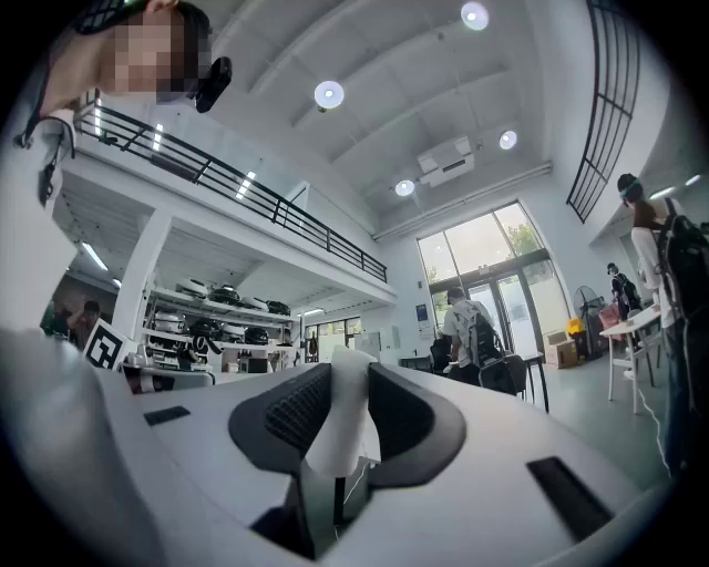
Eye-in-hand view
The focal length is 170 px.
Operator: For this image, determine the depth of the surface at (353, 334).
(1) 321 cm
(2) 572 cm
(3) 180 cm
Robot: 2
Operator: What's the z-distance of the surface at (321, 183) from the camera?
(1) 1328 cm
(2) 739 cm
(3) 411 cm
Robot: 3
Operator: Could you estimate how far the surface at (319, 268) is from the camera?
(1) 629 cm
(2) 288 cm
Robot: 2
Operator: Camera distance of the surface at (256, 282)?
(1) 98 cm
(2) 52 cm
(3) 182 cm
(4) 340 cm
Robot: 4
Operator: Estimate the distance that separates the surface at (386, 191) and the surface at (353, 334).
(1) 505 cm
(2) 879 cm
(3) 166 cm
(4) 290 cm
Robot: 1
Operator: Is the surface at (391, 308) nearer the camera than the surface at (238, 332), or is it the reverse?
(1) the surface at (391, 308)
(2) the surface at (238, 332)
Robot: 2
